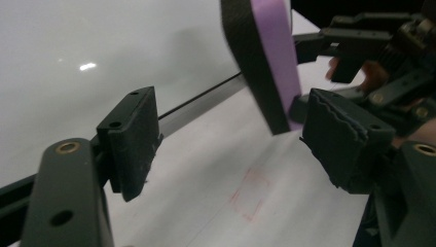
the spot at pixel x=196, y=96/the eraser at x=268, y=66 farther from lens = spot at pixel x=196, y=96
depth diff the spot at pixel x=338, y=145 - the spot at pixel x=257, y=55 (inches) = -1.3
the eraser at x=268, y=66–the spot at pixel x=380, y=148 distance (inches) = 2.6
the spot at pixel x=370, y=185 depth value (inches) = 3.0
